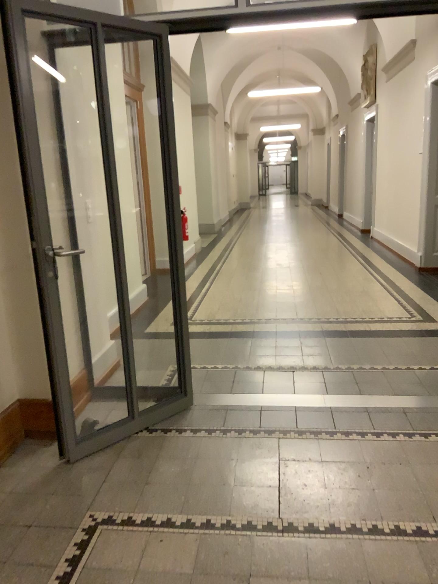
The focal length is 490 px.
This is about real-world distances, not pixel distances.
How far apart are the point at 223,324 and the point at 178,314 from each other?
166cm

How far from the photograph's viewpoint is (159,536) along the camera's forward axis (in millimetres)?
1884

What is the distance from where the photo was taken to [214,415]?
279 cm

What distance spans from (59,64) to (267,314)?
2.77m

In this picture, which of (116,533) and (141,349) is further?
(141,349)

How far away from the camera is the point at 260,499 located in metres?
2.06

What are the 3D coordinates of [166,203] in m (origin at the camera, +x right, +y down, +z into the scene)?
(-0.28, -0.45, 2.69)

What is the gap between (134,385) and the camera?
10.0 ft

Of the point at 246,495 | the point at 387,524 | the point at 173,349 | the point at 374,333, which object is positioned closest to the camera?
the point at 387,524

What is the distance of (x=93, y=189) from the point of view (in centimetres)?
328

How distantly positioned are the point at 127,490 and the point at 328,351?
81.2 inches

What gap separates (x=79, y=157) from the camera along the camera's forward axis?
3.11 meters

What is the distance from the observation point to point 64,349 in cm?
227

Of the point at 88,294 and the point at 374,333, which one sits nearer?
the point at 88,294

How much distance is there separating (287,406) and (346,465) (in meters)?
0.64

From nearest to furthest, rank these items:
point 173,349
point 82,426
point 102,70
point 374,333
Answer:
point 82,426
point 102,70
point 173,349
point 374,333

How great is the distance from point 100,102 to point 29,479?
194 cm

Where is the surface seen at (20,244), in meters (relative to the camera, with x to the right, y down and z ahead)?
(-1.00, -0.21, 2.49)

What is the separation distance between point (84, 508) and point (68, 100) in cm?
237

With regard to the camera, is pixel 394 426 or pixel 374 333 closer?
pixel 394 426

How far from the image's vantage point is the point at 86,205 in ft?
10.4

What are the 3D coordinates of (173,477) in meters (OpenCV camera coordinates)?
(-0.20, 0.88, 2.24)

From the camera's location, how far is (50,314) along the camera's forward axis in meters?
2.23
